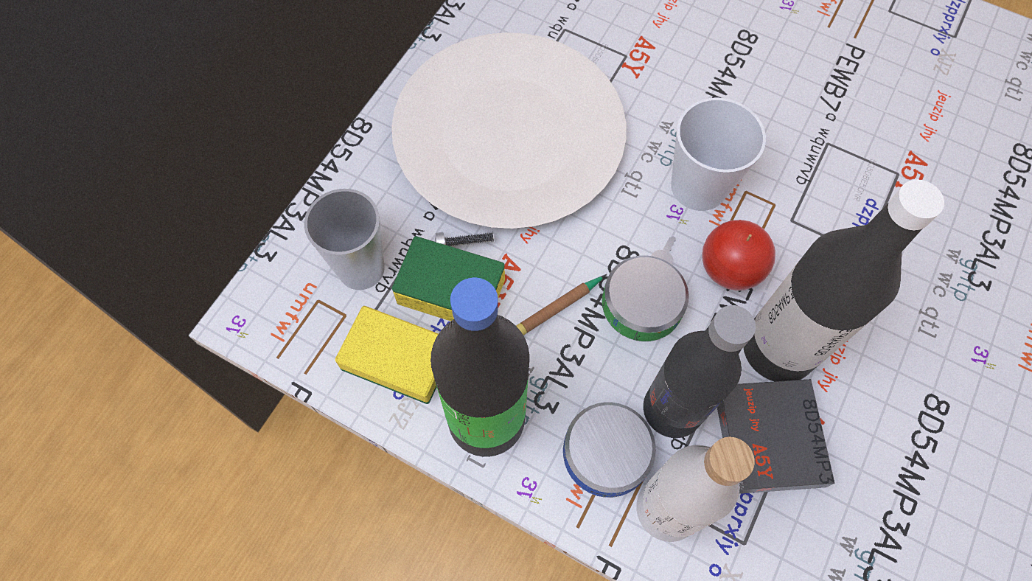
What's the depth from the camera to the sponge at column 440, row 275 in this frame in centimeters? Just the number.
79.0

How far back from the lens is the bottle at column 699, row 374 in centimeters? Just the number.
62.1

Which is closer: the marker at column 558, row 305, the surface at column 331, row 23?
marker at column 558, row 305

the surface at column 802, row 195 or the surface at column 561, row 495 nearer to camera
surface at column 561, row 495

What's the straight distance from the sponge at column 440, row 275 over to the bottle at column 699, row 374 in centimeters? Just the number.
29.0

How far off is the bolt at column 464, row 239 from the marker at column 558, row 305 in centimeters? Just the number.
12.4

